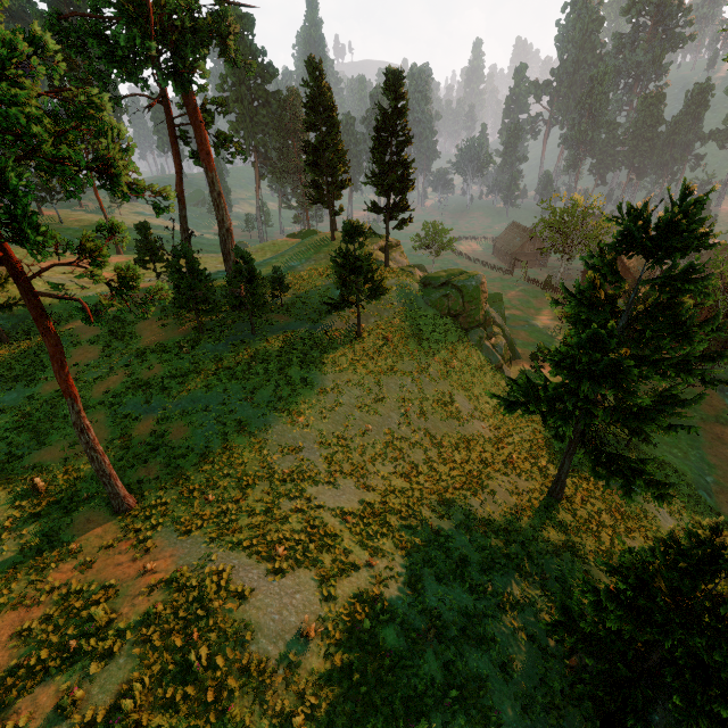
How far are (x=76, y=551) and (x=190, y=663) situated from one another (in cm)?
898

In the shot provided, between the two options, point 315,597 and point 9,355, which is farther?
point 9,355

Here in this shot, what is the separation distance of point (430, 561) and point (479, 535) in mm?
3742

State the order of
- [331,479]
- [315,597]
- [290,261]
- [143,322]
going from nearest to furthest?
[315,597], [331,479], [143,322], [290,261]

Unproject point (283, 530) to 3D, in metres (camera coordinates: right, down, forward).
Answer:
(-3.19, 6.62, 14.46)

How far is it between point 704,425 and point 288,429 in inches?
1672

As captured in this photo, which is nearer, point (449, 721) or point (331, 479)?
point (449, 721)

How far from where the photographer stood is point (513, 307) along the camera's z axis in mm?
60031

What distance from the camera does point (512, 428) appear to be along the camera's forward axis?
3030 centimetres

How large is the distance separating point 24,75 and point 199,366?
16.8m

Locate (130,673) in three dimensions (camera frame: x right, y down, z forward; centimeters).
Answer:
(-584, 775, 910)

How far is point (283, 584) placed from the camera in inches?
465

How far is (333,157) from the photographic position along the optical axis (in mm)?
35750

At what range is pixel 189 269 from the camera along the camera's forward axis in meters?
24.3

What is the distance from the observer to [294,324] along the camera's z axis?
2894 cm

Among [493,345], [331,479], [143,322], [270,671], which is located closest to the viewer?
[270,671]

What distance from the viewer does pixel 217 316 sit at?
2850 cm

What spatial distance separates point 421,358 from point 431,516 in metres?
14.5

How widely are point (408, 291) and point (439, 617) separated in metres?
25.8

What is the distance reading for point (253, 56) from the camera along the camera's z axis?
2736 inches

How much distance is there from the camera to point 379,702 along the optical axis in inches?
371

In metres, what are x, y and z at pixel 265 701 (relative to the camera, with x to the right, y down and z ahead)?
(-2.42, 8.30, 8.95)

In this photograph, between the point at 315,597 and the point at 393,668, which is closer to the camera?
the point at 393,668
